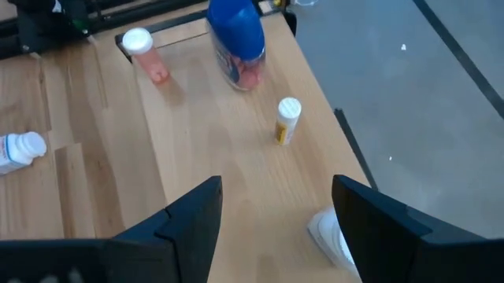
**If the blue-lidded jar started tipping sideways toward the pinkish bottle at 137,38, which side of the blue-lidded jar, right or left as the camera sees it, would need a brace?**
Left

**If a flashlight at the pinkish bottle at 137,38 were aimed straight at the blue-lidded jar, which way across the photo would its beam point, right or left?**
Right

